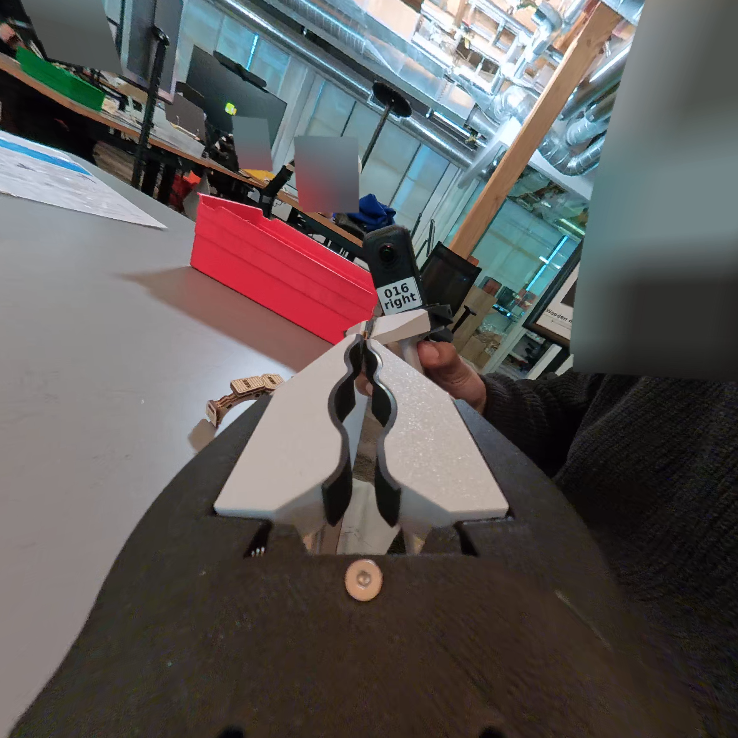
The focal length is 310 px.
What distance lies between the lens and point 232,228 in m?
0.432

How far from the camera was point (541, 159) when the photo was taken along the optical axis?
3.583 metres

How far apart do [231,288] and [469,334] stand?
4.327 metres

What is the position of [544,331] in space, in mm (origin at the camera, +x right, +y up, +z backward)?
(440, 93, -778)

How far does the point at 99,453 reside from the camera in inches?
7.00

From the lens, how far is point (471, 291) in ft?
13.381

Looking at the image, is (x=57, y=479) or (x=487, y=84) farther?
(x=487, y=84)

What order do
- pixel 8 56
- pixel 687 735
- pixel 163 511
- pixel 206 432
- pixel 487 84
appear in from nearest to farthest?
1. pixel 687 735
2. pixel 163 511
3. pixel 206 432
4. pixel 8 56
5. pixel 487 84

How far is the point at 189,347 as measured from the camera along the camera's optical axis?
30.3 cm

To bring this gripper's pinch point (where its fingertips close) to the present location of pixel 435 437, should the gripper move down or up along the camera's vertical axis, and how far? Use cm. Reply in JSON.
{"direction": "down", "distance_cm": 3.3}

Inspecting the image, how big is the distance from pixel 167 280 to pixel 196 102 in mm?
5040

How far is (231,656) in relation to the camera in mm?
42

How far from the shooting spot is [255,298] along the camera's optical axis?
1.567 ft

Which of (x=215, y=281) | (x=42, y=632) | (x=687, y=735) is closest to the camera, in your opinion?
(x=687, y=735)

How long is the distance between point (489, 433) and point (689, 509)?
191 millimetres

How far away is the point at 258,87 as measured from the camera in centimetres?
493.1

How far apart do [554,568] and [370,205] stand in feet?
5.915

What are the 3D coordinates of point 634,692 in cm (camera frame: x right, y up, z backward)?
(3.4, -4.2, -4.0)

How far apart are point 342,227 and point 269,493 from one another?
6.018 feet

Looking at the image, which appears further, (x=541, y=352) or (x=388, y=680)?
(x=541, y=352)

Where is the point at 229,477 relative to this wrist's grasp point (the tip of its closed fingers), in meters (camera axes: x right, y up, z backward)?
(-0.032, -0.039, 0.082)

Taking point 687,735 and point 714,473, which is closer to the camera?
point 687,735

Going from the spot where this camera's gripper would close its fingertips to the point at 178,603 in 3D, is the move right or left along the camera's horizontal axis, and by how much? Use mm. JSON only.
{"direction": "left", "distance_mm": 29}

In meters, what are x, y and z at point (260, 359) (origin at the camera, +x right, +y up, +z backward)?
(-0.123, 0.011, -0.351)

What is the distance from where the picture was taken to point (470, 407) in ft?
0.302

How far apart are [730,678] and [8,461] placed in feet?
1.134

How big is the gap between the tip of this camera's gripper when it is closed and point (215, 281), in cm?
41.3
